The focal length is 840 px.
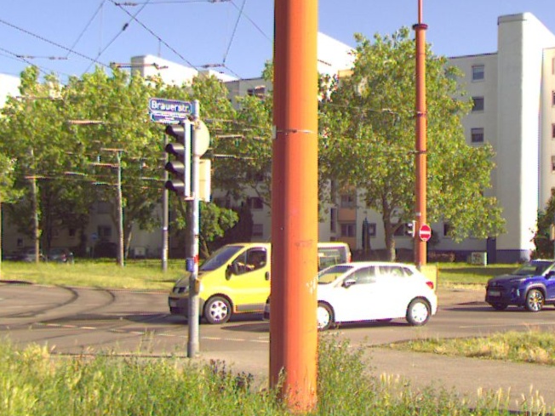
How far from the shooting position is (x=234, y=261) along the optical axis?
68.8 feet

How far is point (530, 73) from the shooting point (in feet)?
234

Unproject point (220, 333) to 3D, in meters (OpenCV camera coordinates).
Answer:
(-1.06, 2.32, 16.22)

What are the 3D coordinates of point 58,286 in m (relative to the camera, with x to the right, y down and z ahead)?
(-8.82, 3.09, 34.77)

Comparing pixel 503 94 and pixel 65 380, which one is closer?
pixel 65 380

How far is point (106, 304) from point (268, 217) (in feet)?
62.1

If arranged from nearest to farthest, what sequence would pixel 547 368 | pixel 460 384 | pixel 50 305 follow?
pixel 460 384 < pixel 547 368 < pixel 50 305

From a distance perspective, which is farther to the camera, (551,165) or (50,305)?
(551,165)

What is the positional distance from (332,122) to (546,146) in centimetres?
2684

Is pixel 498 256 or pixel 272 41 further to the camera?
pixel 498 256

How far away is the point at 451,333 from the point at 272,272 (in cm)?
730

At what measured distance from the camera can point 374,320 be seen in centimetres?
1852

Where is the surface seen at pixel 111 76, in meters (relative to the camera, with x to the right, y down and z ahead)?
(-10.52, -8.09, 55.35)

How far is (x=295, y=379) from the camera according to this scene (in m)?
7.49

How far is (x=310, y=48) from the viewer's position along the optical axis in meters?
7.71

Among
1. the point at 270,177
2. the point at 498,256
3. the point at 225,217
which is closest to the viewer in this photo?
the point at 270,177

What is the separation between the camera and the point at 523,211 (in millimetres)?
69234

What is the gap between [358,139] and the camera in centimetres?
5274

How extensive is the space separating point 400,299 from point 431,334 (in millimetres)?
4683

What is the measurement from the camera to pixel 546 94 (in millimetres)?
72502

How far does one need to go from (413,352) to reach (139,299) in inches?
663

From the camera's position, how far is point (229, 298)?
20827 millimetres

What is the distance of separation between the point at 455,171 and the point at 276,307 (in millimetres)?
48764
